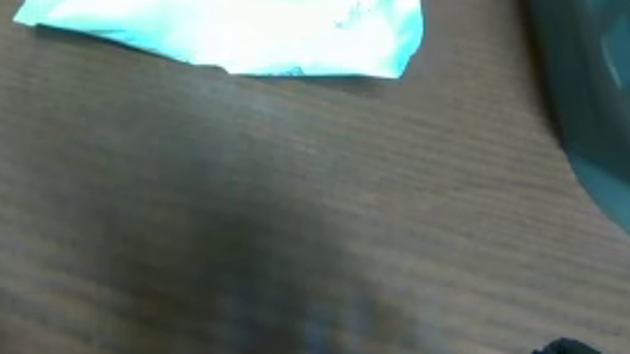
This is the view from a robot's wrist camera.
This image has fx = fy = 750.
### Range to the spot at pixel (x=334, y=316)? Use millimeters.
216mm from the camera.

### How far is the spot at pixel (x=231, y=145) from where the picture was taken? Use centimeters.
Roughly 23.4cm from the viewpoint.

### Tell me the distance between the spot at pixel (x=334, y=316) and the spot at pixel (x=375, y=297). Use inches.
Roughly 0.6in.

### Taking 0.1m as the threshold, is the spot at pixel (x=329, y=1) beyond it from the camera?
yes

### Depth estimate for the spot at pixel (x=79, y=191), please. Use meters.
Roughly 0.211m.

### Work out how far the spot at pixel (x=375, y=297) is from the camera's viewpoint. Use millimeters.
I'd say 222mm.

